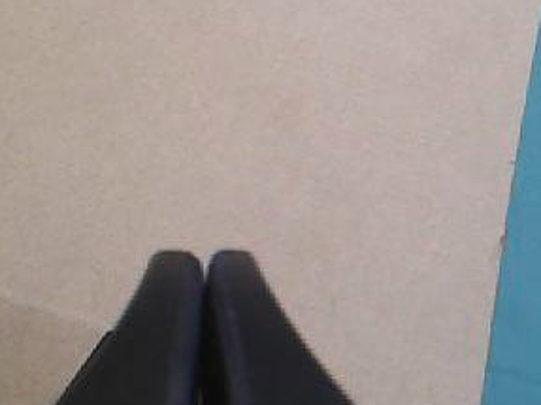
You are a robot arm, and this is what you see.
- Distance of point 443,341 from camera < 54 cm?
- Yes
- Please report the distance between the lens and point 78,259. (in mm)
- Close to 269 mm.
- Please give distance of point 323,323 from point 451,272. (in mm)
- Best guess: 42 mm.
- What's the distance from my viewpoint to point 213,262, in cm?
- I'd say 11.7 cm.
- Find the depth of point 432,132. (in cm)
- Point 432,132 sits about 29.9 cm away.
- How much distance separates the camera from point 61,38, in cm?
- The depth is 29.0 cm.
